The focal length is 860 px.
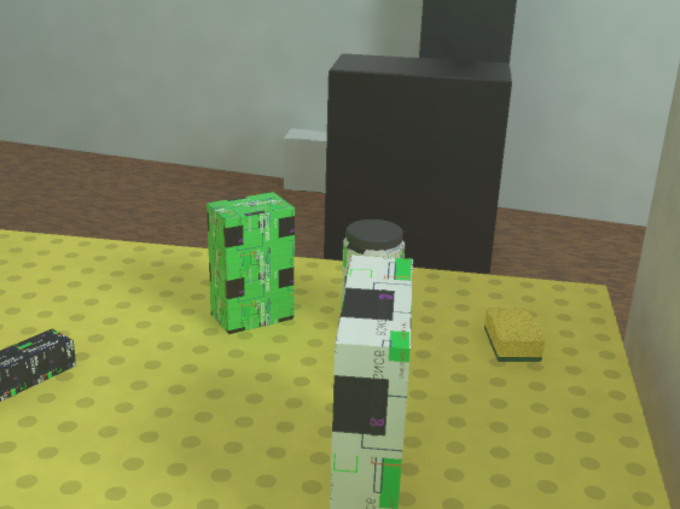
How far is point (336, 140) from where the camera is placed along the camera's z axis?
244.3 cm

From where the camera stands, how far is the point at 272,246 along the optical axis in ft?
3.76

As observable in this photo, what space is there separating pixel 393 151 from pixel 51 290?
1.34 m

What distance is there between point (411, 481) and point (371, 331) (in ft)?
0.83

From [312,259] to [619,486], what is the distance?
2.110 feet

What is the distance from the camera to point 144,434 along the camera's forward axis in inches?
37.60

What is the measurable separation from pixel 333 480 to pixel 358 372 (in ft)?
0.38

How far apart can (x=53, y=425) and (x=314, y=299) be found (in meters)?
0.44

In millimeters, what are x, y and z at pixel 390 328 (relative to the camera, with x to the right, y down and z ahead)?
(43, 63, 726)

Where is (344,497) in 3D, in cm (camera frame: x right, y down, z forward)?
(0.4, 21.9, 76.8)

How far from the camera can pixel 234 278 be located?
113.4cm

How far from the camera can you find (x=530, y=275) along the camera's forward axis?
9.518 ft

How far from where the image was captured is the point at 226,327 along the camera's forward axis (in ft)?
3.83

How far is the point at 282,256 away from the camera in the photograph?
3.802 ft

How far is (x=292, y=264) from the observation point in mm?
1173

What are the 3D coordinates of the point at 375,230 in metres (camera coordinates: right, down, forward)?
(0.046, -0.031, 1.135)

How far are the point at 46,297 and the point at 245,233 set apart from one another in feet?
1.14

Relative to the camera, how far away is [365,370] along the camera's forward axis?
2.332 feet
